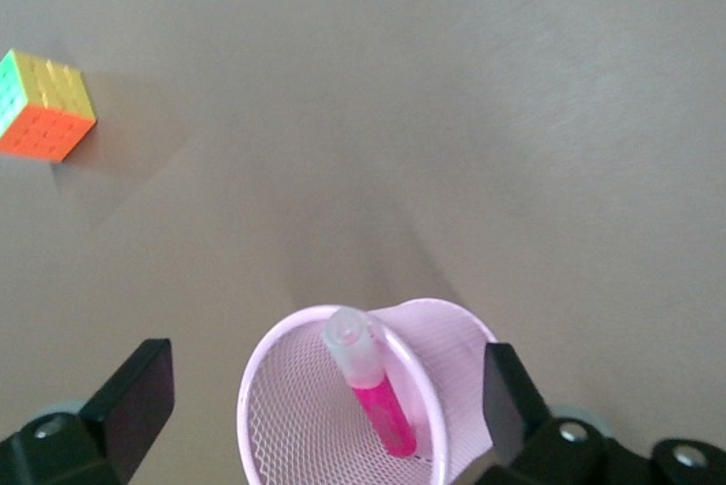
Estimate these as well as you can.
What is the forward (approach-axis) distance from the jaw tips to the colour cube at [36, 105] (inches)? 9.6 inches
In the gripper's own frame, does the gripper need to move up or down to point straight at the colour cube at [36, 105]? up
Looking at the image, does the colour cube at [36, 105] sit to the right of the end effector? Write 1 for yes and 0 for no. 0
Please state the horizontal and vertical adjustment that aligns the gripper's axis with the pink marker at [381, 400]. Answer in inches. 0.7 inches to the right, then 1.3 inches down
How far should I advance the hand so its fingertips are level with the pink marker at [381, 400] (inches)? 1.7 inches
